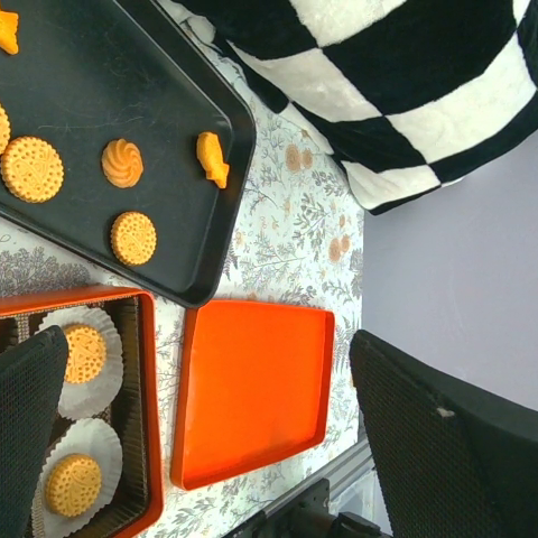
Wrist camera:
Input: Which way does the black tray at (x=107, y=79) travel if it's shoved outward, away from the photo's middle, right or left?
Output: Left.
Input: Which half of the frame is the better place to drop a tool that must not touch the part of the black tray at (x=107, y=79), right or left?
Output: Right.
